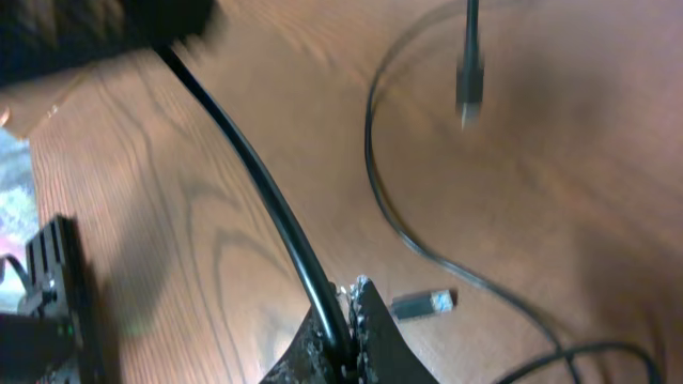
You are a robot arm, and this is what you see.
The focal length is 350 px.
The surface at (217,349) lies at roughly 29.9 cm from the camera.
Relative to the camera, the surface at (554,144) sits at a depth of 25.8 cm.
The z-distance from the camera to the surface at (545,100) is 27.6 cm.
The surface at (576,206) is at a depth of 23.4 cm.
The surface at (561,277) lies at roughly 22.0 cm from the camera.
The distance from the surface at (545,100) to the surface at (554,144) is 4.2 cm.
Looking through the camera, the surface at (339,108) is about 36.6 cm away.
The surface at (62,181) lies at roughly 54.7 cm from the camera.
